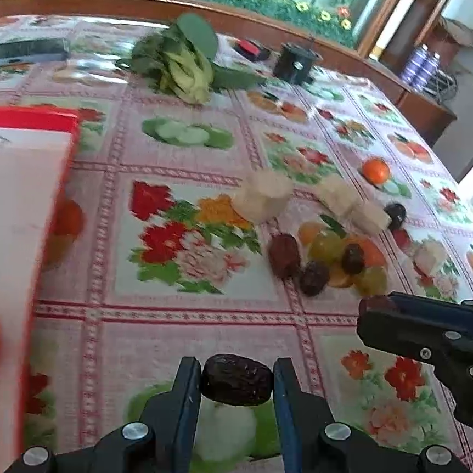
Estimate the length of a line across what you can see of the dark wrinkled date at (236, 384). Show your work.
Real size ≈ 1.8 cm
Opposite edges: (232, 405), (242, 356)
Size in the image = sqrt((242 - 232)^2 + (405 - 356)^2) = 50 px
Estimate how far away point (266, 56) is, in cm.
50.0
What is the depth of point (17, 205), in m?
0.180
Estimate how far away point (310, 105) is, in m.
0.442
